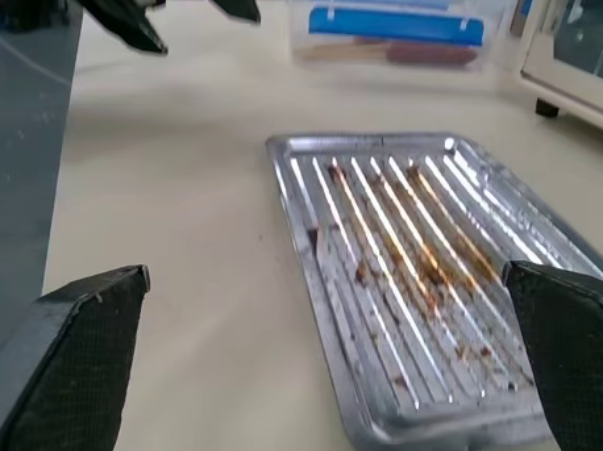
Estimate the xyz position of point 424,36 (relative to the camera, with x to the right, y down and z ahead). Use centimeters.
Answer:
(11.2, -17.2, 47.8)

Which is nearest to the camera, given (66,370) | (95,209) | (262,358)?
(66,370)

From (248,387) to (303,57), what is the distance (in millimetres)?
407

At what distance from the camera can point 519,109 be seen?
0.442 meters

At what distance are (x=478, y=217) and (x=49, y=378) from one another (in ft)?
0.811

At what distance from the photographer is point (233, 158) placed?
0.316 meters

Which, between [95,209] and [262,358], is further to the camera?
[95,209]

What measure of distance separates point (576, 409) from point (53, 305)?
0.078 metres

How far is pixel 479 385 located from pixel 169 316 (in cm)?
12.2

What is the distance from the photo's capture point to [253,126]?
0.357 metres

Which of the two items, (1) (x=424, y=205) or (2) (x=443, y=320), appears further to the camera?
(1) (x=424, y=205)

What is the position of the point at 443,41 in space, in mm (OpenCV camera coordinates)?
(130, -169, 483)

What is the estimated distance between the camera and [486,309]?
0.216 meters

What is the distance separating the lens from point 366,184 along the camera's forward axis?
297 millimetres

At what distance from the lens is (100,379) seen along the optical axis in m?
0.074

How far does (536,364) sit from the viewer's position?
0.089m

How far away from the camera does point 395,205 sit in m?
0.280

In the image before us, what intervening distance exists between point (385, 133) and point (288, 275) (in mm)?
153

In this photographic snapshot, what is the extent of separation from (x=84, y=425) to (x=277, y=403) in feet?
0.373

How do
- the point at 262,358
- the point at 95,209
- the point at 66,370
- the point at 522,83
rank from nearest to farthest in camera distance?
the point at 66,370 < the point at 262,358 < the point at 95,209 < the point at 522,83

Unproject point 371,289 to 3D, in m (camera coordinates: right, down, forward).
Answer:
(0.030, 0.028, 0.222)

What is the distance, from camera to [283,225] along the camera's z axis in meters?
0.259
